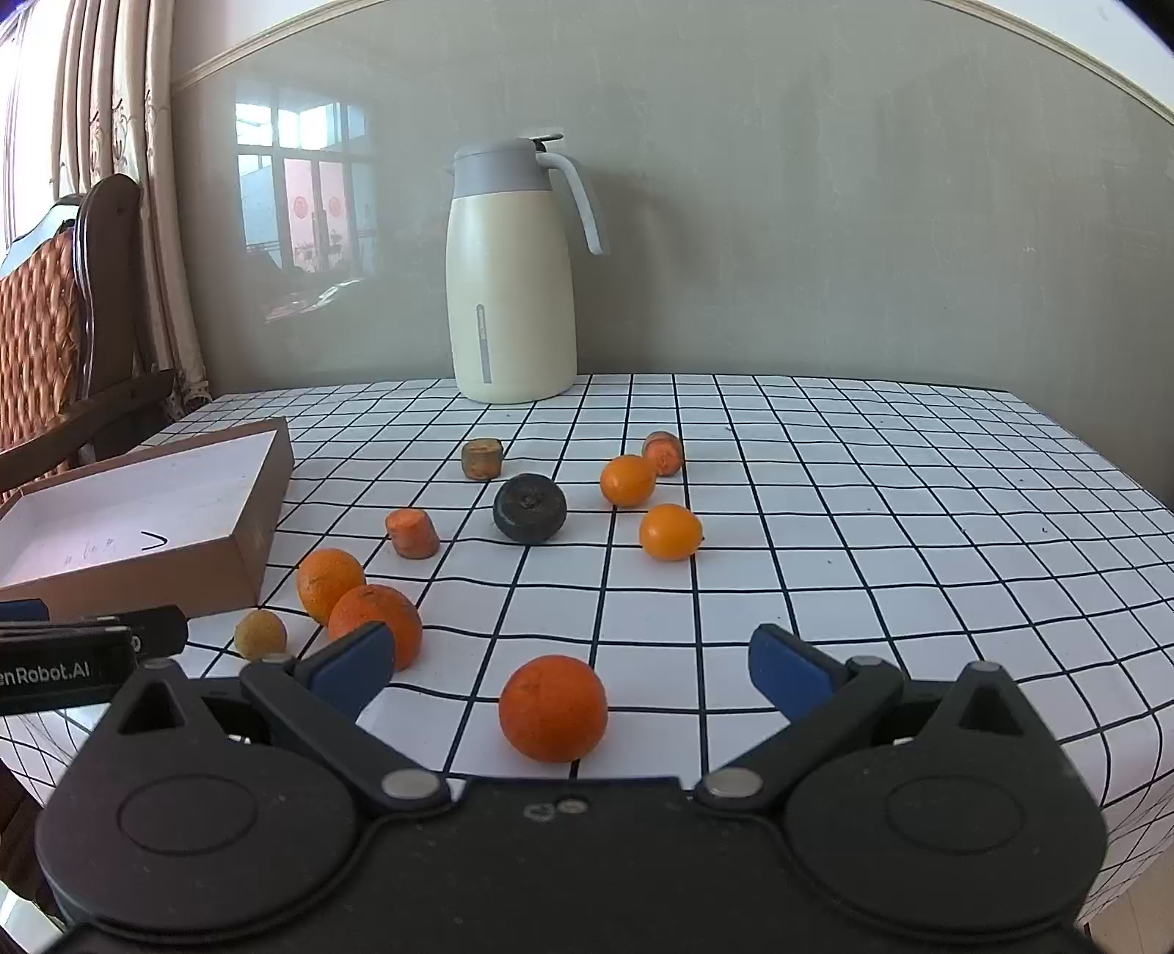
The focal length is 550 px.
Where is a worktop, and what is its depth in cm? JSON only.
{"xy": [844, 514], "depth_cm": 32.7}
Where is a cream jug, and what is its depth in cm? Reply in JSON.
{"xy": [511, 279], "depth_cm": 49.0}
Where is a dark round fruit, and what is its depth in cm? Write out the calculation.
Location: (530, 508)
Opposite edges: (503, 483), (555, 534)
Apparent span = √((555 - 503)² + (534 - 483)²) = 73 px
Real span ≈ 4.3 cm
Distance from the camera = focal length × real span / apparent span = 550 × 4.3 / 73 = 32.4 cm
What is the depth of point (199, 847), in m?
0.04
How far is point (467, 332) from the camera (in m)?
0.52
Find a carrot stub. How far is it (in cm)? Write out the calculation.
Location: (413, 533)
Opposite edges: (402, 509), (422, 559)
Apparent span = √((422 - 402)² + (559 - 509)²) = 54 px
Real span ≈ 3.1 cm
Distance from the camera = focal length × real span / apparent span = 550 × 3.1 / 54 = 31.6 cm
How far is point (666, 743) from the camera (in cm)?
18.9
